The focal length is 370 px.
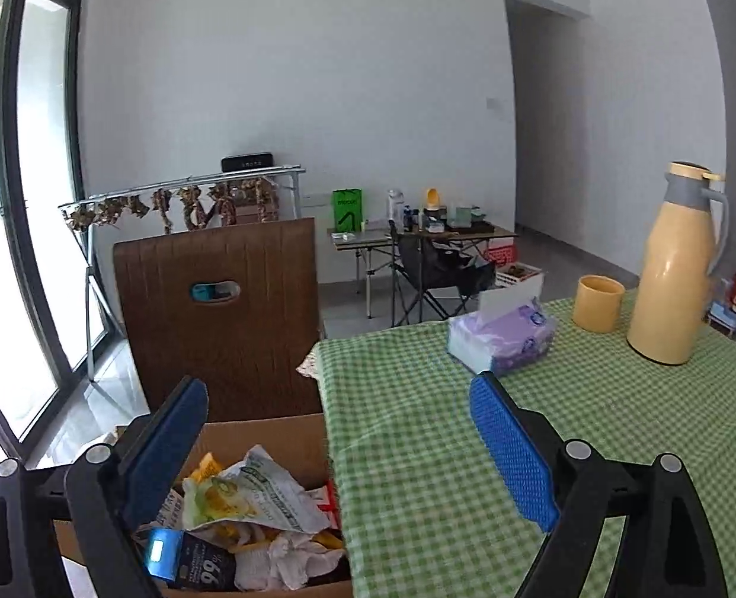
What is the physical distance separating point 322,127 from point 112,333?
2.015 metres

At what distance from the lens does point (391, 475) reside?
0.339 meters

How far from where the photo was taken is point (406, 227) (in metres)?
2.327

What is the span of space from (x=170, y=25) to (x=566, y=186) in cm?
384.7

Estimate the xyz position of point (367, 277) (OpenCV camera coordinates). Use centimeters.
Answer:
(-0.6, -15.6, 261.0)

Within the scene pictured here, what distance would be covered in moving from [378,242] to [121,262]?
64.68 inches

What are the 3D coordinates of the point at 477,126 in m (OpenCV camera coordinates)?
(0.841, -1.270, 2.438)

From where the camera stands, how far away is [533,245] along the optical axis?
12.248 feet

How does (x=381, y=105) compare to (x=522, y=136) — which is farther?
(x=522, y=136)

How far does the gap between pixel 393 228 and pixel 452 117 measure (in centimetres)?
119.2

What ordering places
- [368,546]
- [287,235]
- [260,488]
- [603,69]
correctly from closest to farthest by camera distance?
[368,546], [260,488], [287,235], [603,69]

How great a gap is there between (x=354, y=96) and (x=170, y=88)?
1.257 meters

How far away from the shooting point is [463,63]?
2.226 m

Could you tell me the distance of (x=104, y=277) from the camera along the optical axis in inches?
78.87

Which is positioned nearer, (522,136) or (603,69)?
(603,69)

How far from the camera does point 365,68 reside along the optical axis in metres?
2.118

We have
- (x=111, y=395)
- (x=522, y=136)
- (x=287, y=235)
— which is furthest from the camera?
(x=522, y=136)

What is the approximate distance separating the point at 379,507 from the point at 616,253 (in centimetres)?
344.2

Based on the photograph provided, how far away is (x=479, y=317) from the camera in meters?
0.482

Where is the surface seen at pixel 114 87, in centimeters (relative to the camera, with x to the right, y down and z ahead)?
(-171.4, -143.1, 173.2)

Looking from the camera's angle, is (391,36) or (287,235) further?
(391,36)

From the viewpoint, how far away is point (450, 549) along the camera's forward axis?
254 mm

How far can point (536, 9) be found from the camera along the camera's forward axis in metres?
2.657
